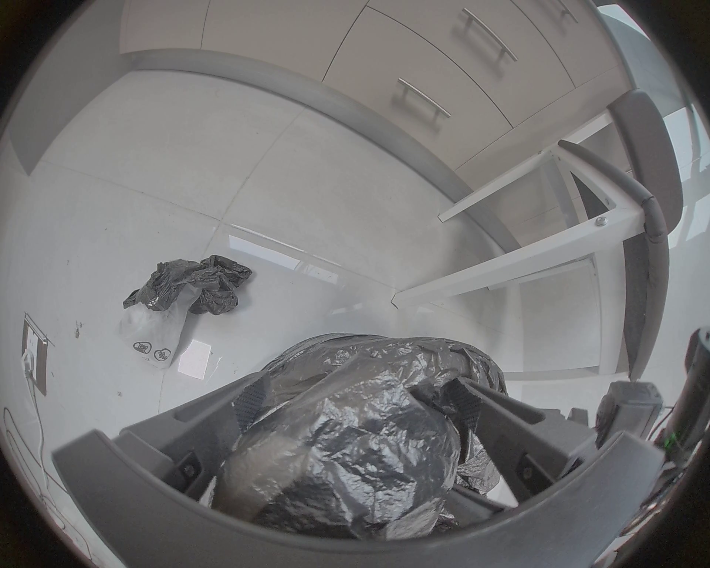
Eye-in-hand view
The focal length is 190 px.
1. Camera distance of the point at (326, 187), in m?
0.399 m
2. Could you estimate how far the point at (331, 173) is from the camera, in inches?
16.3 in
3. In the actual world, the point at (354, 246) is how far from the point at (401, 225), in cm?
16.8 cm
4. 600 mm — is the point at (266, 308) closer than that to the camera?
yes
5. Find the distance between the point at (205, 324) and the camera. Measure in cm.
23.4 cm
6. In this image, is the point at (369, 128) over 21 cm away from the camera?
yes
